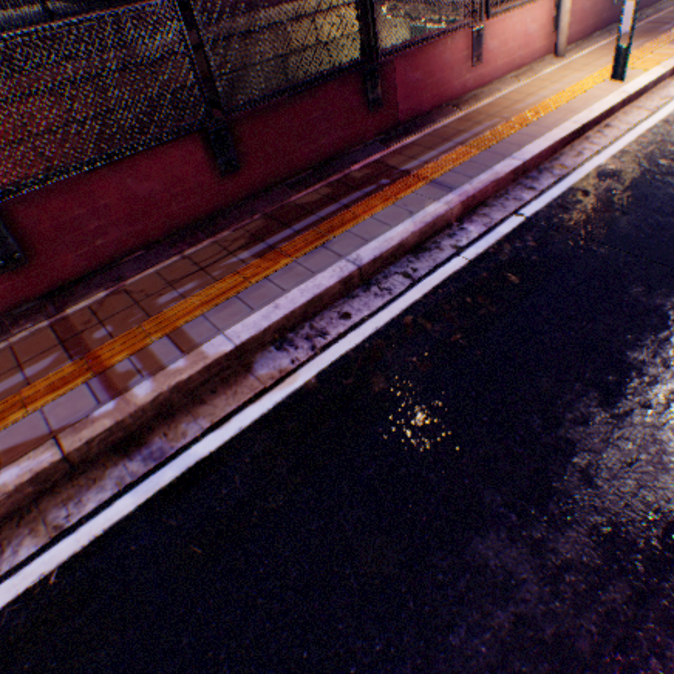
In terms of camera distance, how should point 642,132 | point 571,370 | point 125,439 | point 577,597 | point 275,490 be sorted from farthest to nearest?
point 642,132 > point 125,439 > point 571,370 > point 275,490 > point 577,597

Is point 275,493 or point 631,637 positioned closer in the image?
point 631,637

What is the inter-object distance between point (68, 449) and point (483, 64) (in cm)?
772

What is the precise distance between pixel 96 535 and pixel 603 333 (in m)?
3.93

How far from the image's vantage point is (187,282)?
5.01 m

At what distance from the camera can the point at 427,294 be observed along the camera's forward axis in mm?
4589

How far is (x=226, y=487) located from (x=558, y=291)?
318cm

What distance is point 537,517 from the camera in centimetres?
299

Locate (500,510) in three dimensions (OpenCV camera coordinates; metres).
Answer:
(1.00, 1.03, 3.06)

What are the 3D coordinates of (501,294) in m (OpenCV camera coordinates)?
(1.52, -0.40, 4.42)

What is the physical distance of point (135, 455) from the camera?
385 centimetres

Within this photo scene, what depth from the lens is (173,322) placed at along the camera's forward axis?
180 inches

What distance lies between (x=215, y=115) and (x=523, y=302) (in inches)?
158

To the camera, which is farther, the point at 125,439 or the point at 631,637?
the point at 125,439

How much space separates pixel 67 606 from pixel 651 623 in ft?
10.4

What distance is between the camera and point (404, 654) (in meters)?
2.67

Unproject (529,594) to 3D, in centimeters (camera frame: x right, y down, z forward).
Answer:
(103, 135, 273)

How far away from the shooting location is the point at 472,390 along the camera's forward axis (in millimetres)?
3724

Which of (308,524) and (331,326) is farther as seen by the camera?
(331,326)

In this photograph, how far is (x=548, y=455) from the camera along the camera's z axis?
325cm

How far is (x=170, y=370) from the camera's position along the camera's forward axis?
13.6 feet

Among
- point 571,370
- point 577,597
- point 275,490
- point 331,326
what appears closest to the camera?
point 577,597

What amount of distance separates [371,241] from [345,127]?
2.34 m
